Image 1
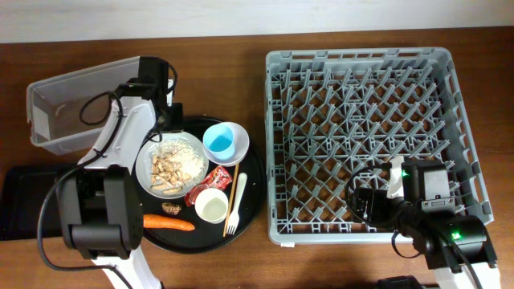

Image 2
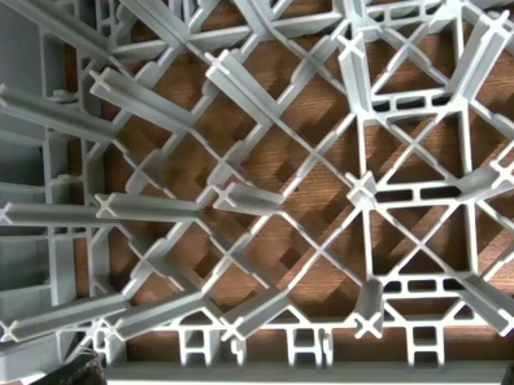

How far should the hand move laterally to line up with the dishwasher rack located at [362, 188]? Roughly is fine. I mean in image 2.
Right 2 cm
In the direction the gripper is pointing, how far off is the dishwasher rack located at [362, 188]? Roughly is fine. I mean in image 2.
About 8 cm
